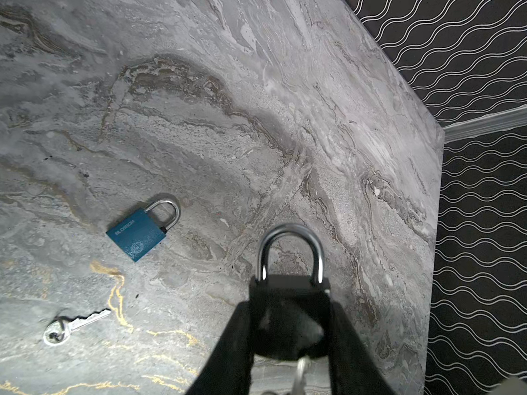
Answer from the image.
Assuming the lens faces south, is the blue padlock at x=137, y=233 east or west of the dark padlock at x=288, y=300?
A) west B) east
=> B)
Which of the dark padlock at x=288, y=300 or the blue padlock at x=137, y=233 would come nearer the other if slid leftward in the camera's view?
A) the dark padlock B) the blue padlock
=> A)
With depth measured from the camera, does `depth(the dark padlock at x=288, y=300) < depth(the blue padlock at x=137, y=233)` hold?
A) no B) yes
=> B)
